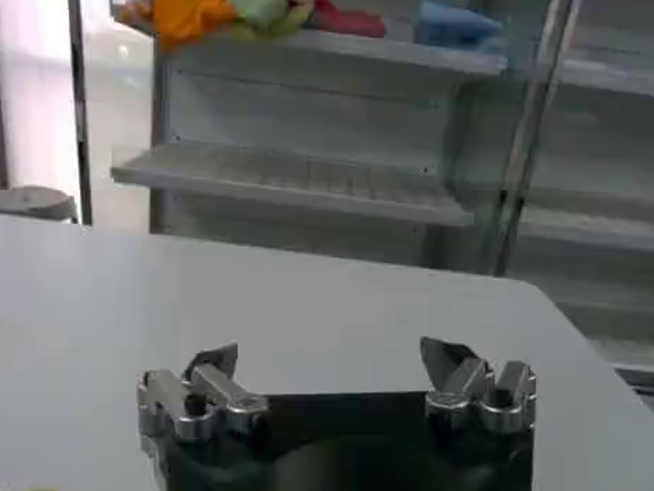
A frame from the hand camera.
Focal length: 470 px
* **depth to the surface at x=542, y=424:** 36.2 centimeters
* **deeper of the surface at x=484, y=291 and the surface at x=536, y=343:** the surface at x=484, y=291
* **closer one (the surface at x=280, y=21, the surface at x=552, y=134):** the surface at x=280, y=21
